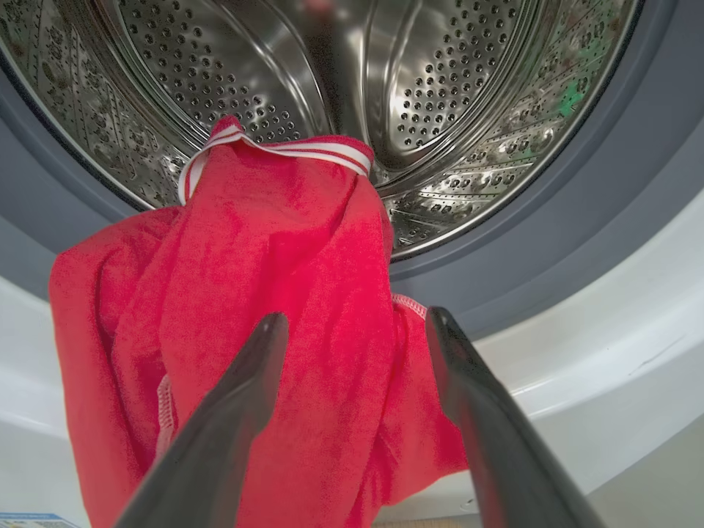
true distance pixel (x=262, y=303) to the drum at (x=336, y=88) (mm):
317
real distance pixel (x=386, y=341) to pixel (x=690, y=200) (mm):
138
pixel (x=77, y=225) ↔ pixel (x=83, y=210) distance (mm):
12
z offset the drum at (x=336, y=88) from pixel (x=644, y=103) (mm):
256
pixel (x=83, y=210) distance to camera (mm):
160
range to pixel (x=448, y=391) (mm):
84
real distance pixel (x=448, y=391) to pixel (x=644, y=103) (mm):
149
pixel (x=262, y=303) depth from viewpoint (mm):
162
